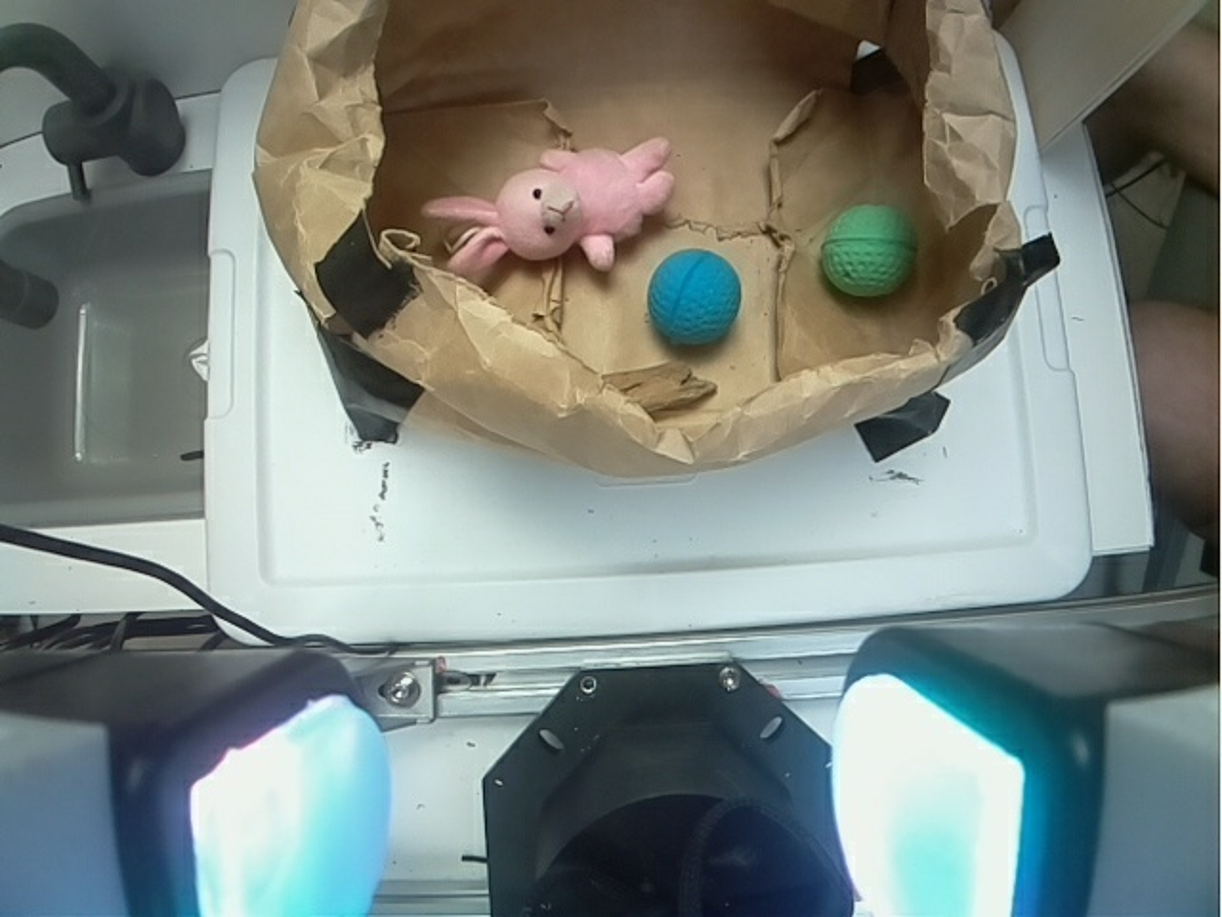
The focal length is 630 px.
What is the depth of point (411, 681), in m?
0.27
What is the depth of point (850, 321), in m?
0.29
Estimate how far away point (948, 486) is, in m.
0.28
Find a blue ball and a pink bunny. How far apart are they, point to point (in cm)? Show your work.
Blue ball: at (694, 287), depth ≈ 26.1 cm
Pink bunny: at (587, 199), depth ≈ 26.4 cm
Gap across the image ≈ 5.9 cm
Depth gap = 26.4 - 26.1 = 0.3 cm
Straight-line distance = √(gap across the image² + depth gap²) = √(5.9² + 0.3²) = 5.9 cm
